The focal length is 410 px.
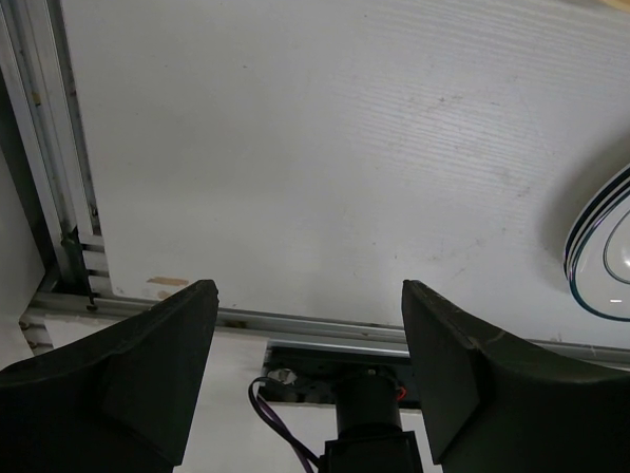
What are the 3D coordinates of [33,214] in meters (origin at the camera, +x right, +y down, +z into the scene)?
(-0.234, -0.018, 0.345)

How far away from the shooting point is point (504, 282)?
1.113 feet

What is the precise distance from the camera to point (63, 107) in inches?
9.75

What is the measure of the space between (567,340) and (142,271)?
401 mm

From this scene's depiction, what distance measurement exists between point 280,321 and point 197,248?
0.11m

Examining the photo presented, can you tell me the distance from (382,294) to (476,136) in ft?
0.49

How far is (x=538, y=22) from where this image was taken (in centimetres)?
20.6

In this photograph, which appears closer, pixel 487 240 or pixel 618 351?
pixel 487 240

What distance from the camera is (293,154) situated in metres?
0.25

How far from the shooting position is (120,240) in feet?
0.98

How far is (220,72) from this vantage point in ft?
0.72

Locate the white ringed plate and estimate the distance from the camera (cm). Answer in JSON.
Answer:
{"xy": [616, 260], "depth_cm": 30.3}

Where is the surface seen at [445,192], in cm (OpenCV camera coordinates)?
(8.8, -2.9, 27.6)

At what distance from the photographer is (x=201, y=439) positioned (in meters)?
0.53

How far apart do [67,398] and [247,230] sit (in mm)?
232

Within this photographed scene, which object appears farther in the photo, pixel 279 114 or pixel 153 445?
pixel 279 114

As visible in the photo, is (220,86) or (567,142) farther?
(567,142)

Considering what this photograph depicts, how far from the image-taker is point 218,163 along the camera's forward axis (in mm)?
257
